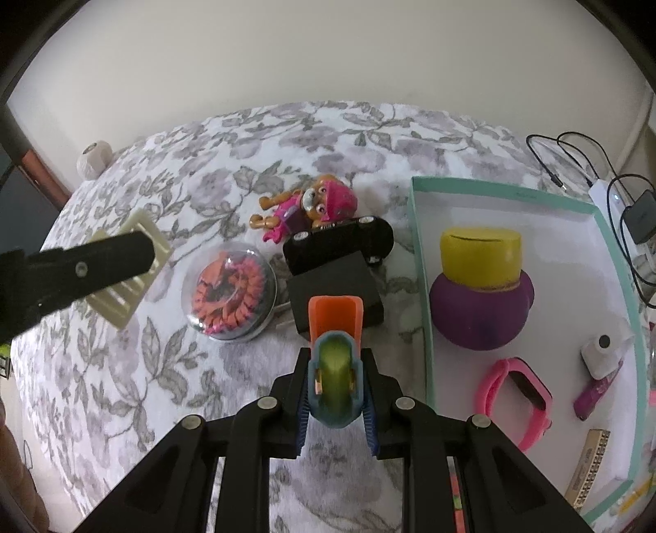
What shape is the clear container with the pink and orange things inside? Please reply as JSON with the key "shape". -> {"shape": "round"}
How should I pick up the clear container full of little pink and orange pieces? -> Grip it gently around its sides and keep it level so the pieces don't spill.
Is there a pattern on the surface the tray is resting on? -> Yes, a floral one.
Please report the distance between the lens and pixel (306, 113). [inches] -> 11.5
